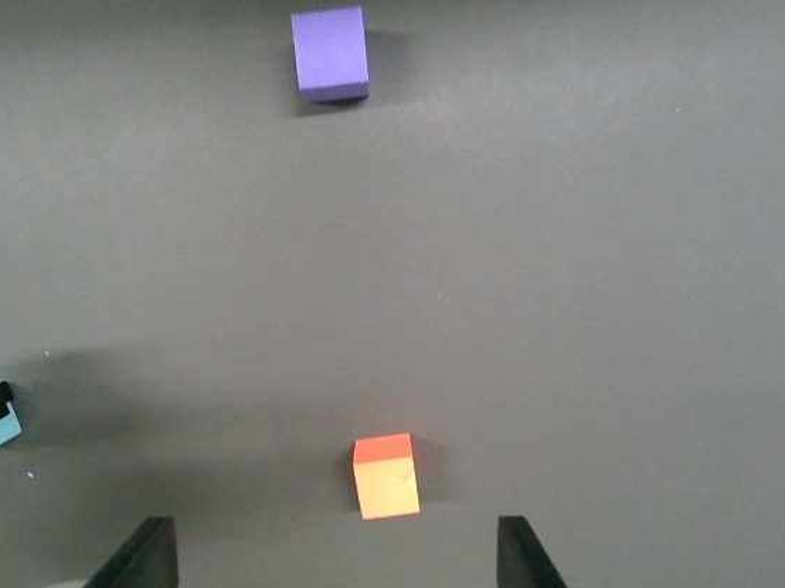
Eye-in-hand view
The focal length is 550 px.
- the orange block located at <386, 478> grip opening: 62 millimetres
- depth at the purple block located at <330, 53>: 472 millimetres
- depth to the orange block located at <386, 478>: 556 millimetres
